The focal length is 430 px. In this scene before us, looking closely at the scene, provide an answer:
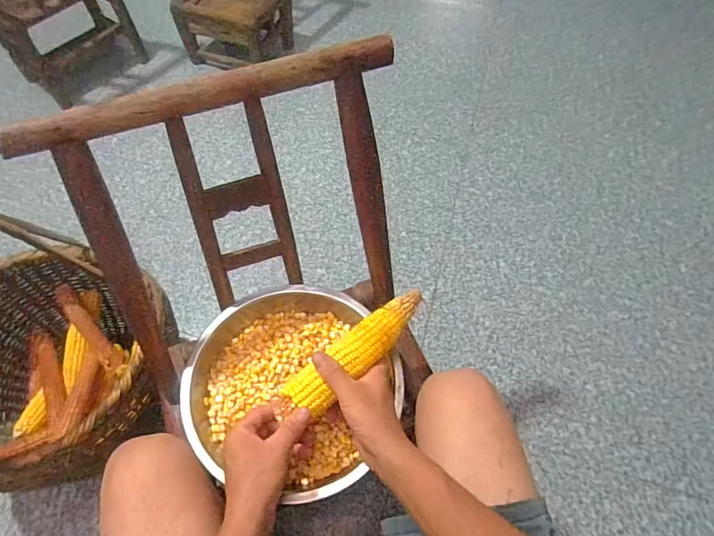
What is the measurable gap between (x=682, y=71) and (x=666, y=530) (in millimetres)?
1231

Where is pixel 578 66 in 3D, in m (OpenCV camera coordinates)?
(0.669, -0.615, 1.411)

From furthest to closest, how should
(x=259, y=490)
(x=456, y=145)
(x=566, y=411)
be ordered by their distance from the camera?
1. (x=456, y=145)
2. (x=566, y=411)
3. (x=259, y=490)

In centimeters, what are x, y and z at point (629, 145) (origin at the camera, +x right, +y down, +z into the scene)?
(71.5, -32.3, 123.7)

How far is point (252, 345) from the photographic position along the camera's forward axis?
60.1 cm

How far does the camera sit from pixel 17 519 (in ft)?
2.504

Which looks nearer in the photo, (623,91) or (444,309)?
(444,309)

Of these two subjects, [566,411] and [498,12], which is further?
[498,12]

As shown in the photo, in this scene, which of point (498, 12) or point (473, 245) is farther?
point (498, 12)

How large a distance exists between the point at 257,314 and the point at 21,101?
4.754 ft

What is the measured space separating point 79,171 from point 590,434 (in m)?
0.961

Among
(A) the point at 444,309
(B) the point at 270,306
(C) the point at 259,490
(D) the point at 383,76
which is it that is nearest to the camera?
(C) the point at 259,490

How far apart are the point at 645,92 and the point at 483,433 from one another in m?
1.272

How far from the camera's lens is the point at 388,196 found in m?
1.177

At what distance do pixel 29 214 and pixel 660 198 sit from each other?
66.23 inches

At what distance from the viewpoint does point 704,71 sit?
136.0 centimetres

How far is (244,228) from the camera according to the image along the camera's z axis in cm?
111.7

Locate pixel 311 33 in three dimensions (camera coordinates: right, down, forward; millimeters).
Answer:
(-167, -817, 1516)

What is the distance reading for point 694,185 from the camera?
1.191 m

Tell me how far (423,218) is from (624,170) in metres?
0.539

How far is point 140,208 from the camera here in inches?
44.36

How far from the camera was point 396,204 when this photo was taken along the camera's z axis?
1163mm

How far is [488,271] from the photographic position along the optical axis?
1055 mm
